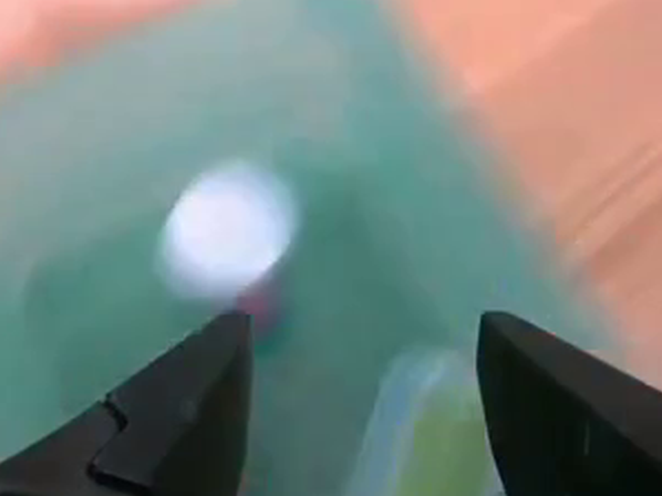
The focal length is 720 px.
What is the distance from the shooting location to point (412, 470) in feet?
0.675

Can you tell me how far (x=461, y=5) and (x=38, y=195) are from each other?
0.168m

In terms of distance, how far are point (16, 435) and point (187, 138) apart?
108 millimetres

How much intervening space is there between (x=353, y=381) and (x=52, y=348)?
0.301 feet

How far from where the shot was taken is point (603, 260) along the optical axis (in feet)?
0.760

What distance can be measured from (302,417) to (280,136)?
0.095 metres

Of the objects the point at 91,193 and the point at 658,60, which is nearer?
the point at 91,193

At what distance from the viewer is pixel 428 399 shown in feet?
0.700

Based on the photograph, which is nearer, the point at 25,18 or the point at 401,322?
the point at 401,322

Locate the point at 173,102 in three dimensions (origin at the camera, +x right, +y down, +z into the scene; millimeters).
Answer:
(-56, -51, 251)

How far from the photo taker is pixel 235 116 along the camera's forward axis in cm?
24.9

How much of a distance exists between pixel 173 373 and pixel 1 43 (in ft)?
0.736

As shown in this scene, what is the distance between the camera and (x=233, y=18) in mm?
265

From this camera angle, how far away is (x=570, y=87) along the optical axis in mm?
256

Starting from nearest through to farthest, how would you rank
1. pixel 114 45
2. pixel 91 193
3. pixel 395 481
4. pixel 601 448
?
pixel 601 448 → pixel 395 481 → pixel 91 193 → pixel 114 45

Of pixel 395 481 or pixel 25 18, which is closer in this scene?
pixel 395 481

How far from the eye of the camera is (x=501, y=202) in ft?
0.781

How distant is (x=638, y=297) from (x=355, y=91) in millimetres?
116

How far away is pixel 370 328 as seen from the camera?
0.221 metres

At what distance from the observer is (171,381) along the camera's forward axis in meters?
0.080

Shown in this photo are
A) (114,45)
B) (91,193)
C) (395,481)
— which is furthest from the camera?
(114,45)

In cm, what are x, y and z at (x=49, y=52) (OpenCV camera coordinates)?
(-10.3, -7.2, 25.8)

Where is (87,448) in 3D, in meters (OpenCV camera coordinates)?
(-0.022, 0.018, 0.065)
